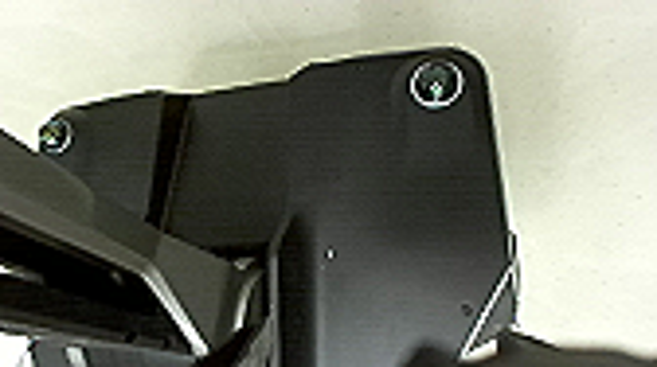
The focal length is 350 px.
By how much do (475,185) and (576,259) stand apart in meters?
0.351

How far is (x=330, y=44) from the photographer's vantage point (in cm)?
73.6

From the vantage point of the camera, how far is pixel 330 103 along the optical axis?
1.341 ft

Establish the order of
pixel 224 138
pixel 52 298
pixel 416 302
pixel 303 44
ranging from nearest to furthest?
1. pixel 52 298
2. pixel 416 302
3. pixel 224 138
4. pixel 303 44

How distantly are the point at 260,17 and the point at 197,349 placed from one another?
71.7 centimetres

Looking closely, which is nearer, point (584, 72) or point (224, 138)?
point (224, 138)

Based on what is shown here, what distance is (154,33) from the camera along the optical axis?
85.1 cm

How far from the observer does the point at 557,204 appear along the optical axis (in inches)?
23.10

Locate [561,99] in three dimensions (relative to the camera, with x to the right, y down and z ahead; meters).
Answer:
(0.404, -0.145, 0.609)

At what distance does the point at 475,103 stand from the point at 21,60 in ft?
3.848

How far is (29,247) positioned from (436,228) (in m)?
0.329

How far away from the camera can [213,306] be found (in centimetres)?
27.8

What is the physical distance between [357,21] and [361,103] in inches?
16.10

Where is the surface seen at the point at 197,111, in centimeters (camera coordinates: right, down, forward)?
(-19.4, -10.8, 52.7)

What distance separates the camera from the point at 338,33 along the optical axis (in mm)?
735

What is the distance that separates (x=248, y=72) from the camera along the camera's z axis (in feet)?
2.546

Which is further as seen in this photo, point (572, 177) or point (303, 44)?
point (303, 44)

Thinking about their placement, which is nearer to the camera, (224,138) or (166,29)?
(224,138)

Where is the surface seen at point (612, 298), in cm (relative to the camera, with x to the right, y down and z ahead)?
(44.4, 18.1, 55.0)

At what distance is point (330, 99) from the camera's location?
1.344 feet

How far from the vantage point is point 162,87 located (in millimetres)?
827

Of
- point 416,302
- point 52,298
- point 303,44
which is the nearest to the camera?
point 52,298

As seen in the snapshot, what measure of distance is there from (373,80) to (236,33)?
51.9 cm
